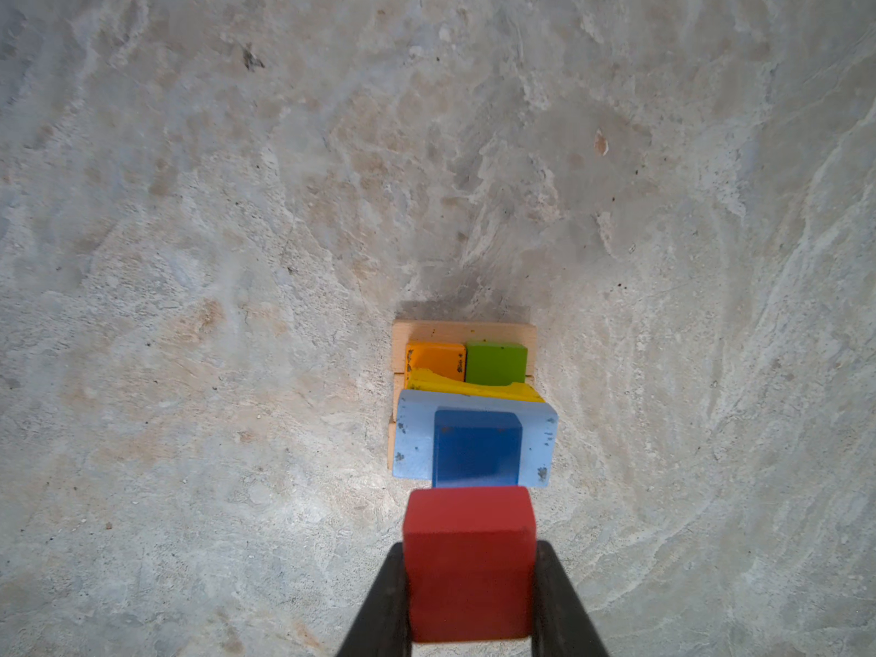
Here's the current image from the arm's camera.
So, the green brick at pixel [495, 361] or the light-blue brick at pixel [416, 438], which would you say is closer to the gripper's fingertips? Return JSON.
Answer:
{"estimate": "light-blue brick"}
Would you say the orange brick at pixel [433, 358] or the red cube at pixel [471, 560] is closer to the gripper's fingertips? Return JSON.
Answer:
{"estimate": "red cube"}
When the red cube at pixel [471, 560] is the comparison point, does the blue cube at pixel [476, 449] sit closer to the camera or farther from it? Return JSON.
Answer:
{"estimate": "farther"}
To land on the red cube at pixel [471, 560], should the blue cube at pixel [476, 449] move up or down on screen? Return JSON.
Answer:
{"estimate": "down"}
